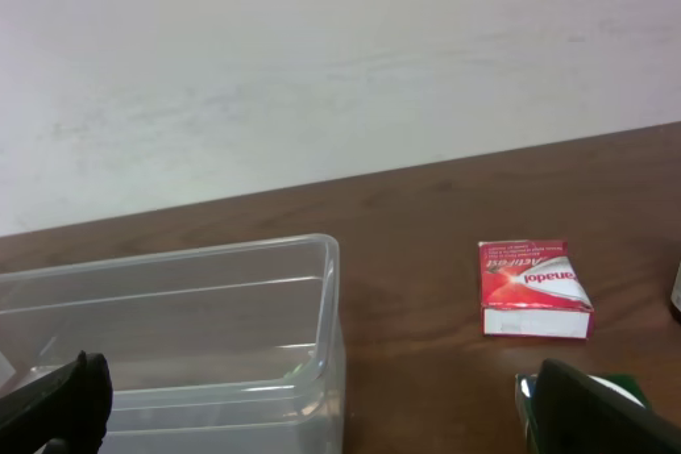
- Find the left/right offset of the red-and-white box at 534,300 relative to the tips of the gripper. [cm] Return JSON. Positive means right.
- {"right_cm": 14.6}
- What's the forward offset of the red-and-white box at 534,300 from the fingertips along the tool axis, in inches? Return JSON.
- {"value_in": 7.0}
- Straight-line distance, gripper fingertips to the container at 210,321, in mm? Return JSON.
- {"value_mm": 256}
